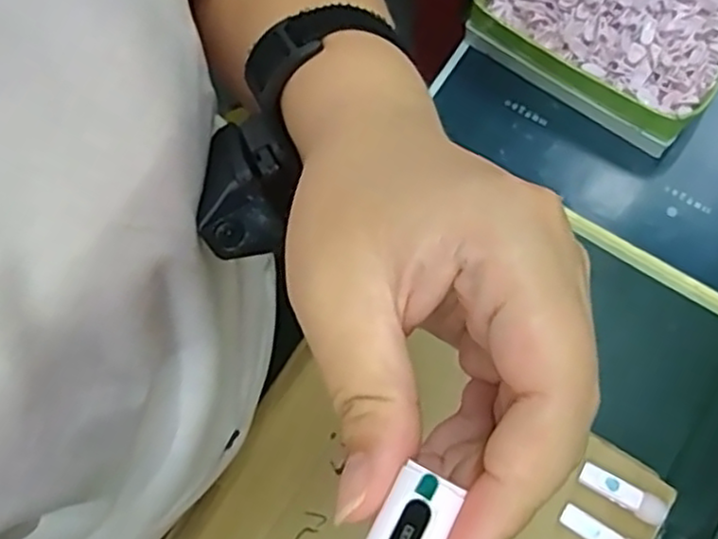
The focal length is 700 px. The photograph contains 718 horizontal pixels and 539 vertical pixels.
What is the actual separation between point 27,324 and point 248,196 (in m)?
0.081

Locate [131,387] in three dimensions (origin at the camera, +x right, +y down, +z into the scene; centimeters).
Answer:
(-8.4, 4.4, 27.3)

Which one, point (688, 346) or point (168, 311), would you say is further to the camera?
point (688, 346)

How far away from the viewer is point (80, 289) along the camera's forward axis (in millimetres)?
231

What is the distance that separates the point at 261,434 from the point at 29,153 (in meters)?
0.362

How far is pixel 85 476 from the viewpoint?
0.874ft

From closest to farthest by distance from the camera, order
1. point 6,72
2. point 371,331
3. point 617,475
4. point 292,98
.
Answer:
point 371,331, point 6,72, point 292,98, point 617,475

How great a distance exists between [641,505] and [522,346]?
1.348ft

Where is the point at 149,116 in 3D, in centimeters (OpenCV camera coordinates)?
(-6.6, -4.9, 22.9)

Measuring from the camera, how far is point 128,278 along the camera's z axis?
0.242 meters

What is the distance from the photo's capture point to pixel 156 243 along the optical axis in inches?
9.58

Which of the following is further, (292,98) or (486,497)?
(292,98)

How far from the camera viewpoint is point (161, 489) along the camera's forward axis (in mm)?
346

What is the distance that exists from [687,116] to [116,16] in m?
0.510

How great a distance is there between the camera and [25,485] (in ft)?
0.788

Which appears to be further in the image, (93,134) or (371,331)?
(93,134)

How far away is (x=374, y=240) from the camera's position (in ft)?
0.534

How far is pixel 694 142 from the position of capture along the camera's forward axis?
63.0 centimetres

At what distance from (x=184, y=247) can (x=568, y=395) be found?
6.31 inches

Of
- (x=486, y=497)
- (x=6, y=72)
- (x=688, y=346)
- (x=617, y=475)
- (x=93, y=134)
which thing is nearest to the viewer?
(x=486, y=497)

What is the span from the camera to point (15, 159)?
7.92 inches

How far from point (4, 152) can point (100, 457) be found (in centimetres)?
12.4

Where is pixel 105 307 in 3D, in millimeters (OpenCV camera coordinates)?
(-83, 12, 241)
